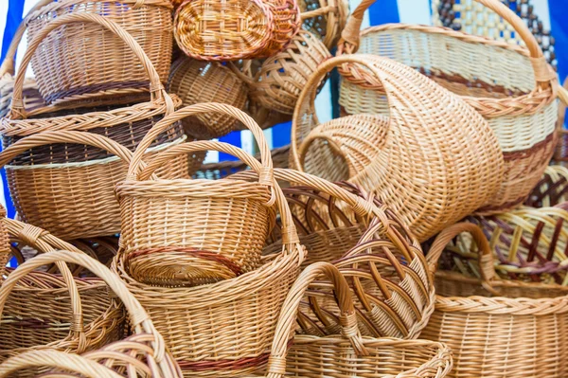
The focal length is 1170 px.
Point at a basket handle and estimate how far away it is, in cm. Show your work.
Location: (103, 23)
Edge pixels: (24, 57), (150, 61)
Span in pixels = √((150 - 24)² + (61 - 57)²) = 126 px
Actual span ≈ 25.6 cm
Distance from the camera = focal length × actual span / span in pixels = 1170 × 25.6 / 126 = 237.7 cm
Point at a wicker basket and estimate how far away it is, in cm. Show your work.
Location: (402, 148)
Edge pixels: (296, 108), (499, 184)
Span in pixels = √((499 - 296)² + (184 - 108)²) = 217 px
Actual span ≈ 44.6 cm
Distance from the camera = focal length × actual span / span in pixels = 1170 × 44.6 / 217 = 240.5 cm
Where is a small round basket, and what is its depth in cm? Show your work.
Location: (207, 91)
Edge pixels: (186, 57), (229, 132)
Span in pixels = √((229 - 186)² + (132 - 57)²) = 86 px
Actual span ≈ 20.1 cm
Distance from the camera = focal length × actual span / span in pixels = 1170 × 20.1 / 86 = 273.5 cm
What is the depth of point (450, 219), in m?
2.440
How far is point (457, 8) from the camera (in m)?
3.100
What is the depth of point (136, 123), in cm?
236.0
